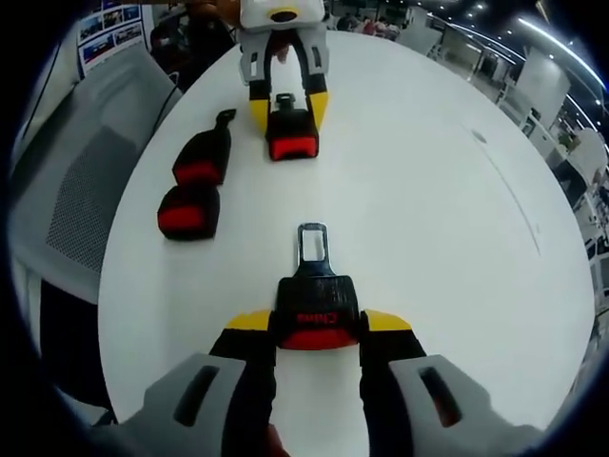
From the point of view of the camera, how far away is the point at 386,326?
86 millimetres

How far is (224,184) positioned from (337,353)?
0.599ft

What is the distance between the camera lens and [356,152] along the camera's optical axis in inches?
8.85

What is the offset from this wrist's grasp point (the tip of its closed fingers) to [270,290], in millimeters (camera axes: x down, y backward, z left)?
(-15, -15, 33)

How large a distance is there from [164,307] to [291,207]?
0.143 metres

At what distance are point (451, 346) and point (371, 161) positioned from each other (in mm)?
211

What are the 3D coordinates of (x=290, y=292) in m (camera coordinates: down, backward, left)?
(0.041, -0.121, 0.012)

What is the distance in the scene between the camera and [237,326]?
3.37 inches

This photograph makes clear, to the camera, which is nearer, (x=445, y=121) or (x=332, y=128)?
(x=332, y=128)

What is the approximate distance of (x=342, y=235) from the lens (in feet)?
0.549

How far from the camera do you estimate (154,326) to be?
114 mm

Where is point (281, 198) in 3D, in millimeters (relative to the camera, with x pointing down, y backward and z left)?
(-27, -183, 26)

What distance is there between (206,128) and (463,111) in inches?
22.40

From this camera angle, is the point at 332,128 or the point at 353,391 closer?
the point at 353,391

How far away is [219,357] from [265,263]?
0.094 m

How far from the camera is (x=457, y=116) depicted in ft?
1.050

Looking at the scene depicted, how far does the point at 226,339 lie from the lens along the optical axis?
0.243ft

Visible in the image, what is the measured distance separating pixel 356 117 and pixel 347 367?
305 mm

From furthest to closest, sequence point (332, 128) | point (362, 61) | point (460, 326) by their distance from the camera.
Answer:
point (362, 61)
point (332, 128)
point (460, 326)

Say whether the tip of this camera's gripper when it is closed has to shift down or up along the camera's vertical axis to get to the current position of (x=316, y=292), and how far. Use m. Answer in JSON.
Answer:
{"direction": "up", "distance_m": 0.021}

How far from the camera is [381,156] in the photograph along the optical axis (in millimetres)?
226

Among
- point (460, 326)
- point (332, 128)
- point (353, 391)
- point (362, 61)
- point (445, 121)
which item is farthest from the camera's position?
point (362, 61)

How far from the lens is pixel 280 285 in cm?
12.8

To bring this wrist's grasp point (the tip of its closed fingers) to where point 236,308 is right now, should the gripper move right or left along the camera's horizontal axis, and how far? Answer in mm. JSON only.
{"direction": "left", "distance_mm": 58}

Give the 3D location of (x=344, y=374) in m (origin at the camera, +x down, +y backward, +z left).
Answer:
(0.103, -0.112, -0.024)

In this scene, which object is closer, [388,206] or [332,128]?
[388,206]

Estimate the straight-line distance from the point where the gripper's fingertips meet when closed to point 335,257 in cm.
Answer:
5.2
